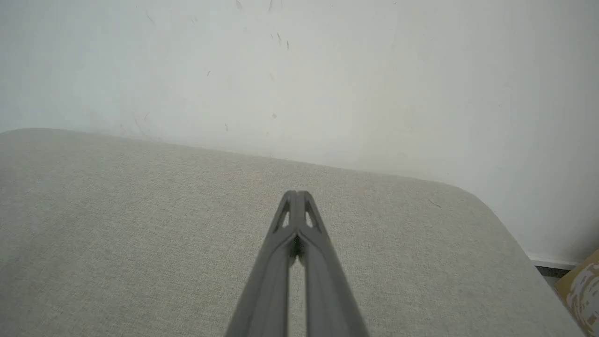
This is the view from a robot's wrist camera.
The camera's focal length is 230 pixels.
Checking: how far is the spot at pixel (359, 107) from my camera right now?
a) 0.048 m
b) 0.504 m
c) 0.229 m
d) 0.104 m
b
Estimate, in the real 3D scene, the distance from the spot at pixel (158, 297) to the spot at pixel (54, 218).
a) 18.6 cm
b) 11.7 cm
a
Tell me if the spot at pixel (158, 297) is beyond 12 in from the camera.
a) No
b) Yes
a
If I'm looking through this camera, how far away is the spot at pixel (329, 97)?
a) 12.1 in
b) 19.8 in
b
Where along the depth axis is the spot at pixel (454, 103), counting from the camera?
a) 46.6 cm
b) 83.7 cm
a
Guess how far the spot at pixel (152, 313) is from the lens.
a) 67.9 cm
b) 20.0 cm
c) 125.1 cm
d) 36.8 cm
b
